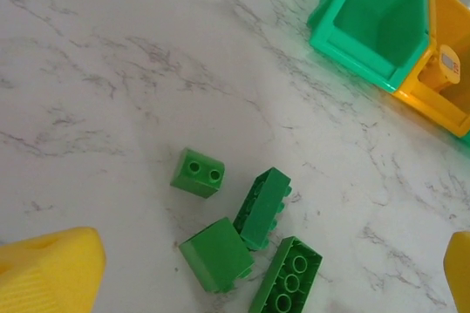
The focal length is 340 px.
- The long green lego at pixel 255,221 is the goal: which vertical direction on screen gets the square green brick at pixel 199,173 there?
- down
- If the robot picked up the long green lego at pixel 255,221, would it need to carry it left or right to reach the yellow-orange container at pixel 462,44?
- right
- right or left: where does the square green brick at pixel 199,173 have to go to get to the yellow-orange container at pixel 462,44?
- right
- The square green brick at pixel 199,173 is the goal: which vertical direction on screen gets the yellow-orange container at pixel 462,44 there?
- down
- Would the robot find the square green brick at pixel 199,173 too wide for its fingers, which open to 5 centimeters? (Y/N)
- N
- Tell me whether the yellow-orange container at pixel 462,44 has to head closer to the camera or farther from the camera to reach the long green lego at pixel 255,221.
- closer
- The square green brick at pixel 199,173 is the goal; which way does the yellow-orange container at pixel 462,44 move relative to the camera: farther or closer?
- closer
